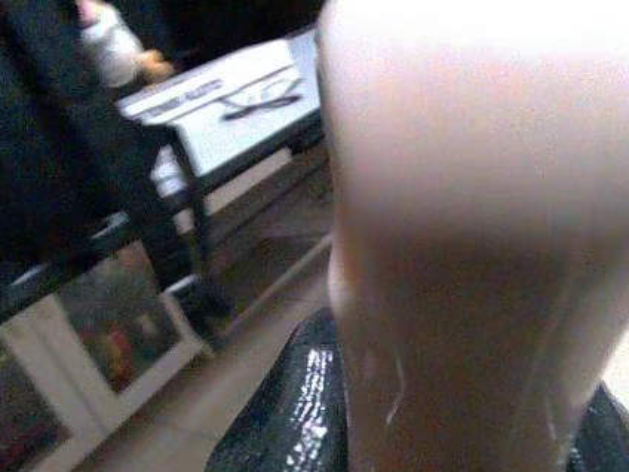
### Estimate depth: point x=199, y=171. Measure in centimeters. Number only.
70.3

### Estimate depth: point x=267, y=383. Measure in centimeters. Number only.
7.4

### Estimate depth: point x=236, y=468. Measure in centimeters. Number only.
6.3

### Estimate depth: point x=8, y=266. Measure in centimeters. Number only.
55.8

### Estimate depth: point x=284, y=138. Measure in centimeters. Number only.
77.7

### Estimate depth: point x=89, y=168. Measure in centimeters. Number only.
53.4

